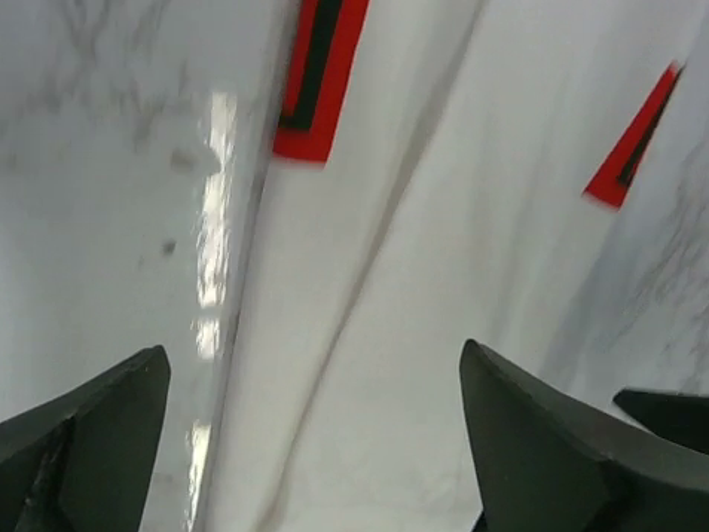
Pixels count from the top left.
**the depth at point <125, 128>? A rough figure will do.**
19 cm

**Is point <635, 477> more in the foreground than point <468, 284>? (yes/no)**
yes

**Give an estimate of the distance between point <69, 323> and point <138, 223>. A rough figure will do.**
5 cm

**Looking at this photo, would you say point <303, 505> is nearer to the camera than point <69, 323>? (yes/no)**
no

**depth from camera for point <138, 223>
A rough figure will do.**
21 cm

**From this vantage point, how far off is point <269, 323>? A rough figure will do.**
25 cm

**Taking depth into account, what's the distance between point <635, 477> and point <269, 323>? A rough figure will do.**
19 cm

